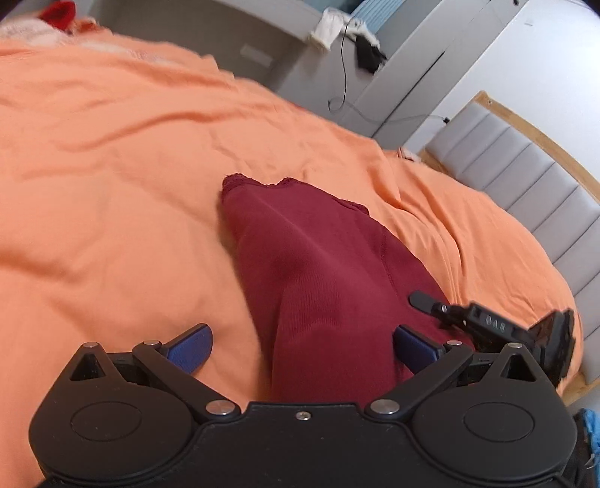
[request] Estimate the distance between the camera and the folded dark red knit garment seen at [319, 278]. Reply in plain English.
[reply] The folded dark red knit garment seen at [319, 278] is at a depth of 16.6 cm.
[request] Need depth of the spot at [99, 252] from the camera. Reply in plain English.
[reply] Relative to the camera, the spot at [99, 252] sits at a depth of 13.2 cm.
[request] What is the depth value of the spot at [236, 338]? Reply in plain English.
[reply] The spot at [236, 338] is at a depth of 15.7 cm.
